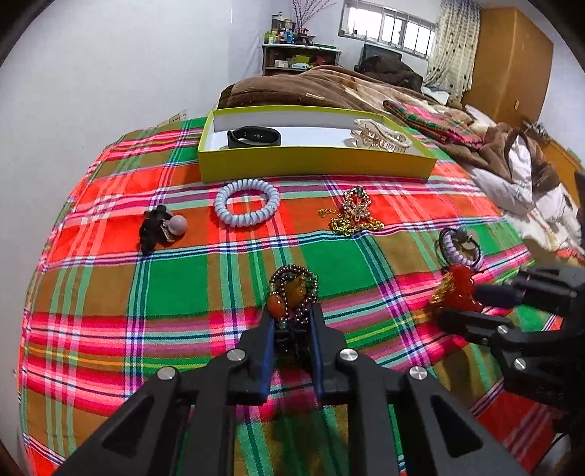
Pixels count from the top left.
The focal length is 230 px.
Please report the distance between the lens and point (365,369). In millimeters, please. Format: JSON -> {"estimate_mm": 67}
How far off is point (402,263) from whoever took this picture? In millimeters, please. Format: JSON -> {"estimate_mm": 159}
Depth-wise, which is further back, point (324,171) or point (257,436)? Format: JSON -> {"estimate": "point (324,171)"}
farther from camera: point (293,185) than point (398,303)? Format: JSON -> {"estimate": true}
How far does the camera sit from point (371,411)? In millimeters, please. Format: JSON -> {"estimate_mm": 49}
How much distance lies between point (324,171) and point (402,263), point to point? In millimeters, please. Format: JSON -> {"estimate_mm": 119}
